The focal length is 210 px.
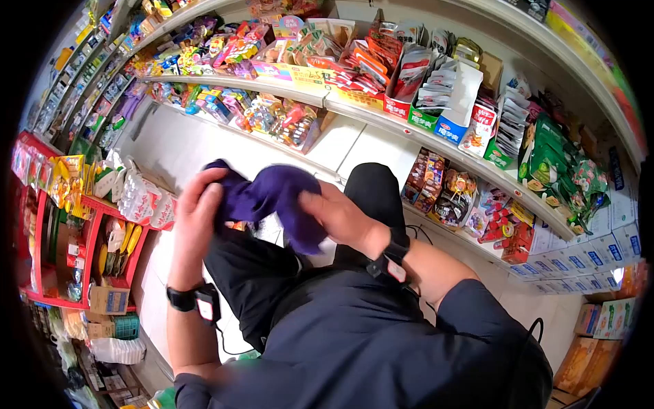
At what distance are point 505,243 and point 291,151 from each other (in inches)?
40.11

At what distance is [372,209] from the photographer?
0.486 m

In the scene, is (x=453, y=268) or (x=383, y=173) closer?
(x=453, y=268)

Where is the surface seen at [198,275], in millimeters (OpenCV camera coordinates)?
(-193, 104, 260)

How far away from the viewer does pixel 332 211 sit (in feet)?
0.831

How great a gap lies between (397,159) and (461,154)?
475 millimetres

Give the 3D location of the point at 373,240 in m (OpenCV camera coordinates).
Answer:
(0.066, 0.050, 0.292)

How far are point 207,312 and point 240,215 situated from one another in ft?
0.520

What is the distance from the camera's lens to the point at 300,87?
0.587 meters

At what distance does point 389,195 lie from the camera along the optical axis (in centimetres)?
50.6

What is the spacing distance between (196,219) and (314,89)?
0.499 m

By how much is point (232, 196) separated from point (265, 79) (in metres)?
0.579

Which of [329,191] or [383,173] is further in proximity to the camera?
[383,173]

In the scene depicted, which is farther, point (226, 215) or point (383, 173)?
point (383, 173)

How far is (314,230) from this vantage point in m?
0.265

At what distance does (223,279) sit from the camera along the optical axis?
0.456 meters

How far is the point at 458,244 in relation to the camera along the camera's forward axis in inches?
33.18

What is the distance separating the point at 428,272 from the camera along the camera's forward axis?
0.291 m

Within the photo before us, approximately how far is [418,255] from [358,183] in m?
0.269

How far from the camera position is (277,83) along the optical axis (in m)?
0.630

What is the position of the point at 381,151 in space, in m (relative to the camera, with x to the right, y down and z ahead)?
(0.248, -0.240, 0.923)
